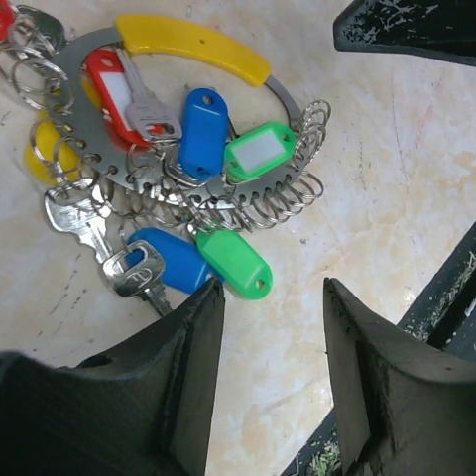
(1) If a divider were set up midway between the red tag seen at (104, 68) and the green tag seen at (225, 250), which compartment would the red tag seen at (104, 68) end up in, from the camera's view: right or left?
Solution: left
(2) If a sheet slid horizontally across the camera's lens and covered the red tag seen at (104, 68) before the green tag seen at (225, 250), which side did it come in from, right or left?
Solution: left
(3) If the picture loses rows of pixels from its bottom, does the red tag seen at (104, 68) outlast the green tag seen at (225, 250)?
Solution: yes
